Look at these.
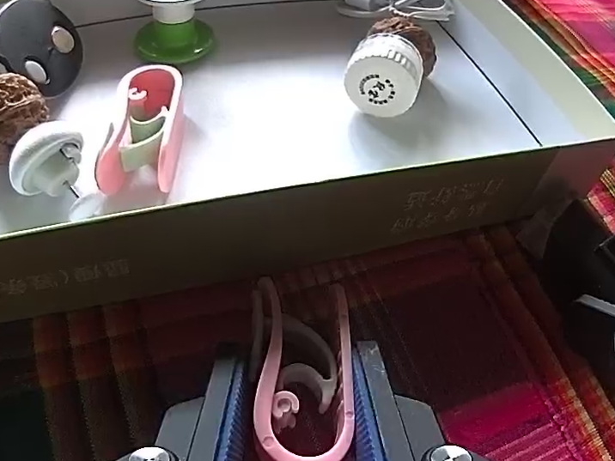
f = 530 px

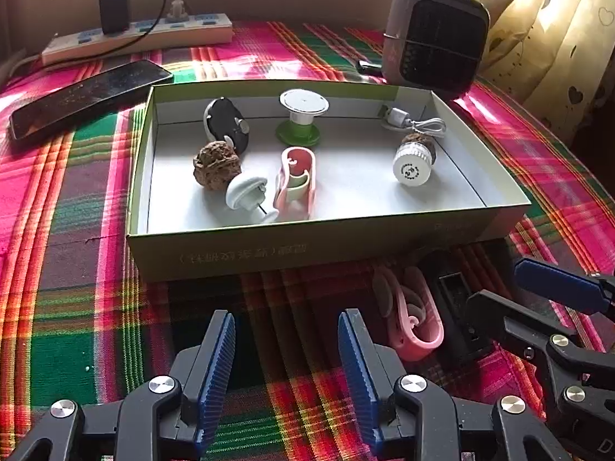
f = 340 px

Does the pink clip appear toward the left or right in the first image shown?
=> left
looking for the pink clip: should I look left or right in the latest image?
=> right
